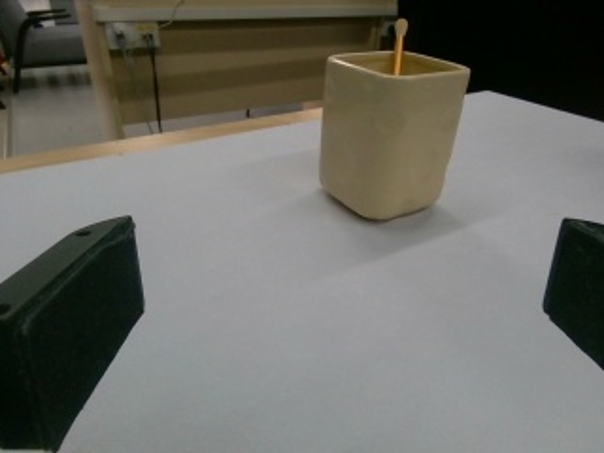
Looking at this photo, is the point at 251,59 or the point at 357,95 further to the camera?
the point at 251,59

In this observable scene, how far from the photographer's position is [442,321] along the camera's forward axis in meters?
0.235

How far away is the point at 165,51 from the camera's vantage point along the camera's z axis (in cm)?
151.1

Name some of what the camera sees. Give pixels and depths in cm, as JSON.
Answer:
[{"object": "cup", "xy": [391, 133], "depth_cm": 27.9}]

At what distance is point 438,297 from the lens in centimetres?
25.3

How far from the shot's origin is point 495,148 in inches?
18.39

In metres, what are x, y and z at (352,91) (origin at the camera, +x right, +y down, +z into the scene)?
(0.035, -0.094, 0.285)

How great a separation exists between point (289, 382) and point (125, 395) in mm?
76

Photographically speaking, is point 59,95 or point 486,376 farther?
point 59,95

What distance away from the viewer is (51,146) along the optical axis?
2234 millimetres

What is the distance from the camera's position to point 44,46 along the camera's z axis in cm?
294.1

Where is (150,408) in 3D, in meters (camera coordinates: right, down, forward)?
(-0.068, 0.082, 0.183)

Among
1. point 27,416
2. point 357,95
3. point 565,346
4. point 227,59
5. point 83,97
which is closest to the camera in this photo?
point 27,416

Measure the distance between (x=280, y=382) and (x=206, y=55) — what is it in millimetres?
1612

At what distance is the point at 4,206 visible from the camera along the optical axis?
0.328 meters

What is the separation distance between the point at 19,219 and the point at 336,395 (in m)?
0.274

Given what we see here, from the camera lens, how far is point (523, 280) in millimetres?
269
